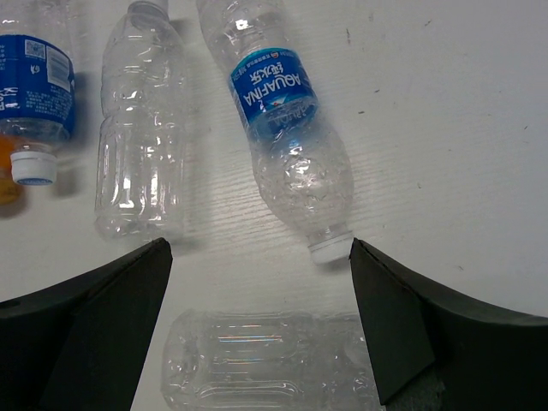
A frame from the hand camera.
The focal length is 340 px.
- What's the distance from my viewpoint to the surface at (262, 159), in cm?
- 22.6cm
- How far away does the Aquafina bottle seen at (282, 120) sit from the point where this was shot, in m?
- 0.218m
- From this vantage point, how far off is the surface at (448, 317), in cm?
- 6.8cm
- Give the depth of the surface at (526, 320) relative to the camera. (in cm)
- 6.1cm
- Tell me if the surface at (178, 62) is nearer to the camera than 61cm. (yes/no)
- yes
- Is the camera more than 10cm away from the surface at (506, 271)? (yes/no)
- yes
